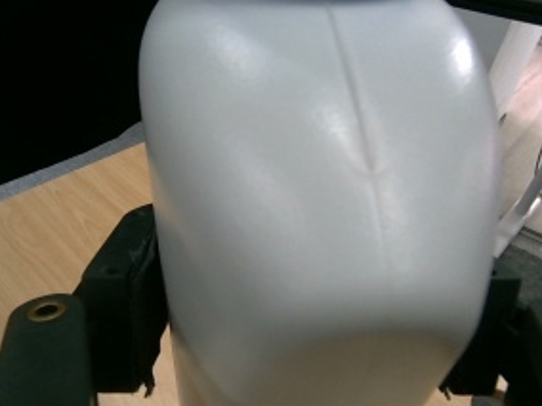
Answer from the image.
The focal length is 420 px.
Prompt: Could you figure out which of point (145, 183) and point (539, 73) is farther away?
Response: Point (539, 73).

Prompt: I'd like the distance from the camera to point (83, 231). No need to be exact. Write numbers in words.
Response: Forty-seven centimetres.

Prompt: which is nearer, point (500, 77) or point (117, 323)
Response: Point (117, 323).

Prompt: Work out how far point (83, 231) is from point (16, 222). No need to be exact. Write numbers in words.
Response: Eight centimetres.

Prompt: Looking at this photo, what's the depth of point (16, 222)? No need to be exact. Write numbers in words.
Response: Forty-seven centimetres.

Prompt: Distance of point (323, 168) from the lens? No need to be exact. Write numbers in words.
Response: Six centimetres.

Prompt: Based on this photo, what's the distance between point (539, 73) and point (500, 77)? No need to be exact. Write numbers in words.
Response: One hundred forty-seven centimetres.

